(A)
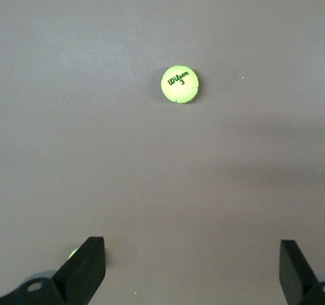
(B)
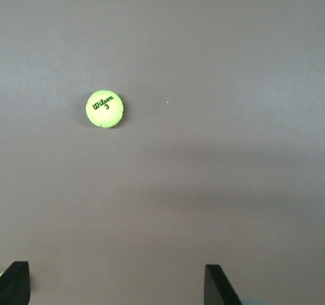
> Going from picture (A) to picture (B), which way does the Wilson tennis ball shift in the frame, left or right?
Left.
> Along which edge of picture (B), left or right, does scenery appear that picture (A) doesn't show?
Right.
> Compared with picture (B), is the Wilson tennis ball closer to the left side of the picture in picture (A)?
No.
